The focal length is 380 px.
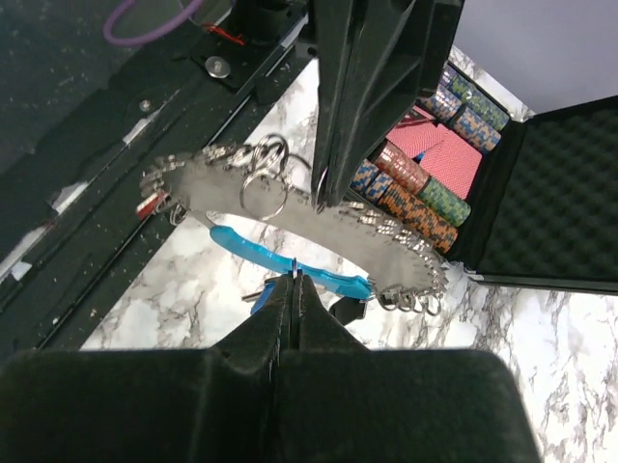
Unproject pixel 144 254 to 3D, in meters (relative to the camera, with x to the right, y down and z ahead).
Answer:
(-0.167, 0.021, 0.377)

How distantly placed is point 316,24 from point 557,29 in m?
0.62

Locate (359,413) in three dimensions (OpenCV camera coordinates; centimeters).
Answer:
(0.4, 1.5, 3.1)

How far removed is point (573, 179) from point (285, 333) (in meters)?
0.51

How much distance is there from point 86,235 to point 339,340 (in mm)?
356

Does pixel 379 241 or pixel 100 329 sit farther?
pixel 100 329

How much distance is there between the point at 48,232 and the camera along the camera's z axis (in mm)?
350

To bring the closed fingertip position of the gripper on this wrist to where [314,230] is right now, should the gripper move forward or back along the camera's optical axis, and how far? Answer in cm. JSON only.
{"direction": "forward", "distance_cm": 3.1}

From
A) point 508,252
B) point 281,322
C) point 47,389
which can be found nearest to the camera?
point 47,389

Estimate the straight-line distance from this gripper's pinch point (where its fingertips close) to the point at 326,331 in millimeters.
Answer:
59

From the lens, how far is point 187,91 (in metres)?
0.44

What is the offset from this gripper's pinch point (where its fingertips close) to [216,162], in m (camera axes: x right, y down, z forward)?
(-0.037, -0.052, 0.024)

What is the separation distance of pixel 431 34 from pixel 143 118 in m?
0.34

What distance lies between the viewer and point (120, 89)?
1.350 ft

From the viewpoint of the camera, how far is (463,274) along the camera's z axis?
0.51 meters

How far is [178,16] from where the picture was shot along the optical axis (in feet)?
1.50

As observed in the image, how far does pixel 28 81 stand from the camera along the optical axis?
380 mm

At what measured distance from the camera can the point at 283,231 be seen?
435 millimetres

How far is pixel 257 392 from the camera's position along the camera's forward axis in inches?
1.94

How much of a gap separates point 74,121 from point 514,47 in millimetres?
659

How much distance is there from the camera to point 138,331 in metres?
0.35

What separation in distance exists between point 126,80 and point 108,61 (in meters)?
0.03

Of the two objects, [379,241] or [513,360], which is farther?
[513,360]

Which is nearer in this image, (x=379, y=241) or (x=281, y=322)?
(x=281, y=322)

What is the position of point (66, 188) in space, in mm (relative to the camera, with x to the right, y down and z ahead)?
(-238, -44, 365)

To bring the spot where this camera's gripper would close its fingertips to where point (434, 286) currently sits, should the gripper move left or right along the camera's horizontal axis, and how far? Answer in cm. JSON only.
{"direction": "right", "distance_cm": 6.5}

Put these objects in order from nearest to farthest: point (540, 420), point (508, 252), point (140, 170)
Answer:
point (140, 170) < point (508, 252) < point (540, 420)
